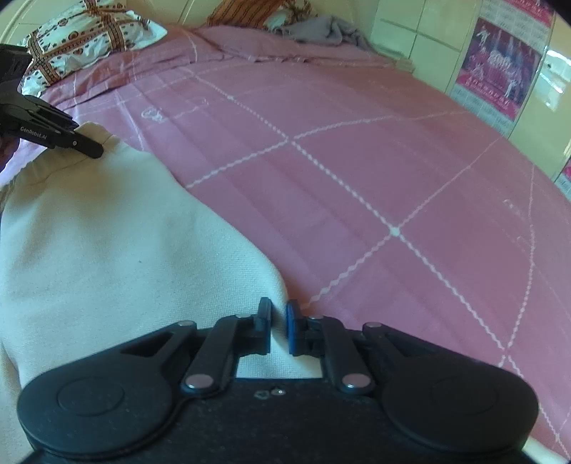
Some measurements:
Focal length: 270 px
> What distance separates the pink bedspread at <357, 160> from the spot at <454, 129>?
About 39.9 cm.
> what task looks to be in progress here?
handling a pale green cloth, maybe folding it
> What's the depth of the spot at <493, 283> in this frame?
About 21.2 cm.
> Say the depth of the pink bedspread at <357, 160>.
About 29.5 cm.
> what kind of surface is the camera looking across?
a bed with a pink cover
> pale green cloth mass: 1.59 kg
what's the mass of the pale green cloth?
1.59 kg
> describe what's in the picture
A black gripper in the foreground and another at the left edge are at a pale green cloth on a bed with a pink cover, with pillows and a poster on pale cabinets behind.
